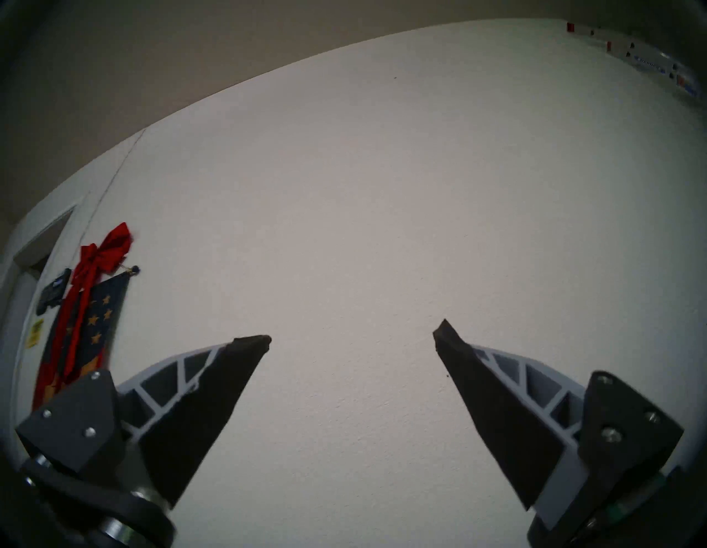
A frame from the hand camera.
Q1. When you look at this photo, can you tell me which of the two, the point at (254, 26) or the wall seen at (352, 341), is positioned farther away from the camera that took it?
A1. the point at (254, 26)

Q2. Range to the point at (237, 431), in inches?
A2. 14.8 inches

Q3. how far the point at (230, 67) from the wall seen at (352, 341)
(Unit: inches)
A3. 70.2 inches

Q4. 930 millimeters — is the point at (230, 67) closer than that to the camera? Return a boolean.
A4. false

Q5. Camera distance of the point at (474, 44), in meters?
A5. 1.134 meters

